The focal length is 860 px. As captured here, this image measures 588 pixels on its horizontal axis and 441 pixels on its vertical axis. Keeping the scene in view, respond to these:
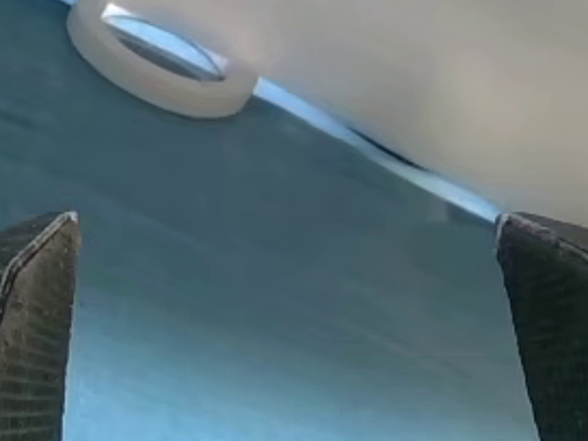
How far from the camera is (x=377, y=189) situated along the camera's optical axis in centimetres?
44.0

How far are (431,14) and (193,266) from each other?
19.2cm

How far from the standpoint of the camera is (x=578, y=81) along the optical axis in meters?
0.444

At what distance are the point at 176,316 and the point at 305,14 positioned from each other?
197 millimetres

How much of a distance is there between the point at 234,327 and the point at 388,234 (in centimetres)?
13.4

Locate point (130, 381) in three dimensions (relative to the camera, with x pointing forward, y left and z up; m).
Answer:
(0.246, 0.047, -0.046)

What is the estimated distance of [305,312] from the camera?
12.67 inches

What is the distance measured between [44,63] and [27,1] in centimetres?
5.7

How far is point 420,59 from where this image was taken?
43.4 centimetres

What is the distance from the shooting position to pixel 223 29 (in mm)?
423

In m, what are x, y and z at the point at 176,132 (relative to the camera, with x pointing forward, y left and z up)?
(0.377, 0.053, 0.039)

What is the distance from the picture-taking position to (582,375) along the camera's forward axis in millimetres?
87

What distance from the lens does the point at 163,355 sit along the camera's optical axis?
26.2cm

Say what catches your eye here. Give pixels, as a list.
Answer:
- white ring [158, 61]

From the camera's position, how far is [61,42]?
38.4 centimetres

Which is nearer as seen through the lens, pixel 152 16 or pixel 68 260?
pixel 68 260
